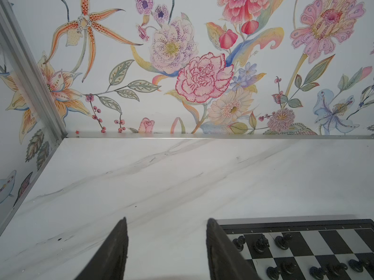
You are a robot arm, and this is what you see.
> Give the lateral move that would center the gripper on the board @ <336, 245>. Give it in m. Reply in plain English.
About 0.30 meters to the right.
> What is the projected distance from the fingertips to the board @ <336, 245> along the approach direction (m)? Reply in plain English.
About 0.10 meters along the axis.
